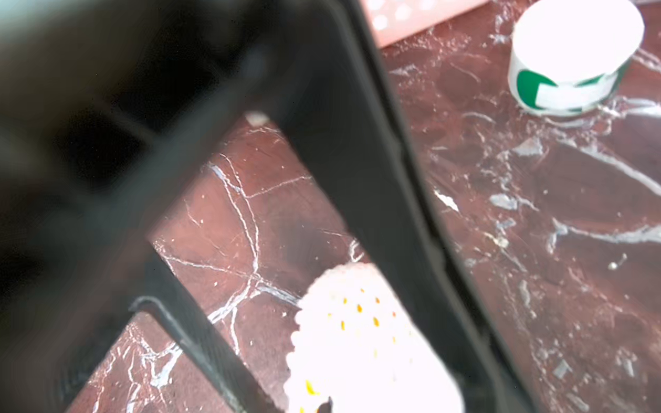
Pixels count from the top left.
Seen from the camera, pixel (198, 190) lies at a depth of 0.254 metres.
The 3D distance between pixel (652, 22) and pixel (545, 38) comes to 0.069 metres.
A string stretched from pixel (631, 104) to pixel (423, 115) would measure 0.103 metres.
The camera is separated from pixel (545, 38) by 0.178 metres.
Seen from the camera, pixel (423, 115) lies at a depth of 0.216 metres.
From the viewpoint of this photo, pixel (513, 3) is 0.226 metres away.
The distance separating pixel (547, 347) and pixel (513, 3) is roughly 0.194 metres.
